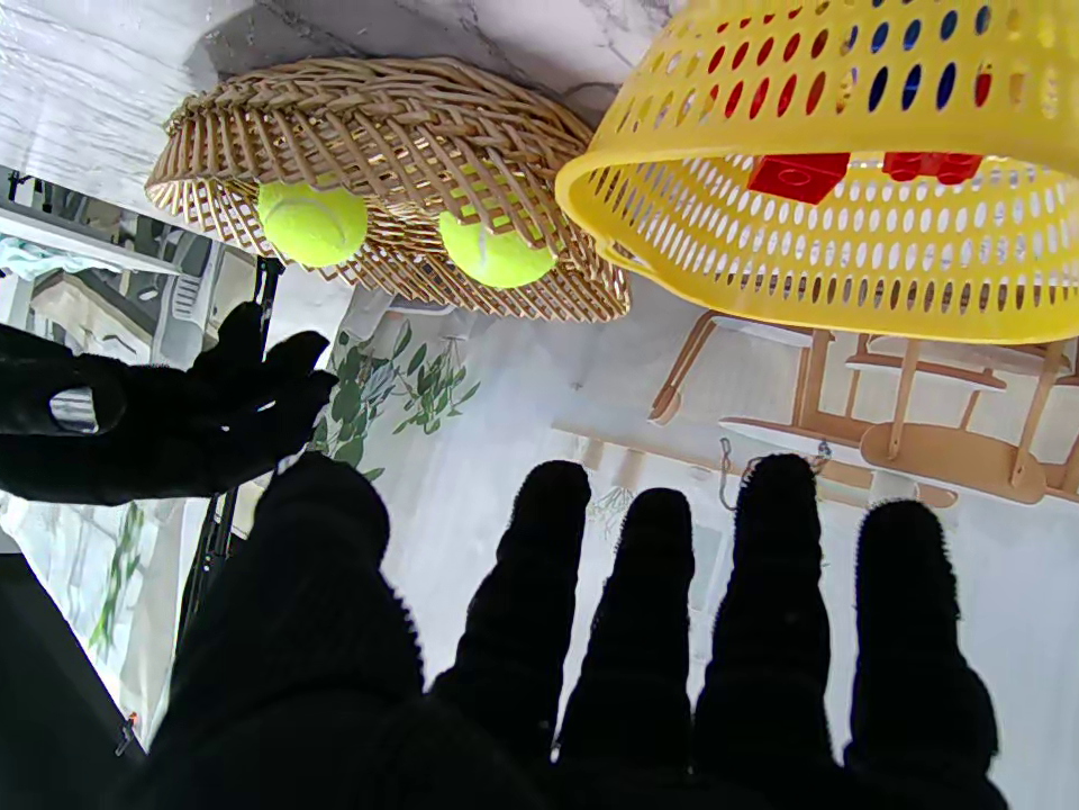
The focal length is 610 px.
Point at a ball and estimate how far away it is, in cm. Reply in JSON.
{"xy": [497, 260], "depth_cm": 30.6}
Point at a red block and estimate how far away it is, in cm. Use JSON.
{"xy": [801, 178], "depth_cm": 24.2}
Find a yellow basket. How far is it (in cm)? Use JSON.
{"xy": [976, 262], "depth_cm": 24.6}
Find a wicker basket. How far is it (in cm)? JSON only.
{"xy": [411, 131], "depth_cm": 24.5}
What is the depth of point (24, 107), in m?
0.47
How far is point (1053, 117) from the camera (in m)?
0.12
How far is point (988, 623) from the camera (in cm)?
61.6
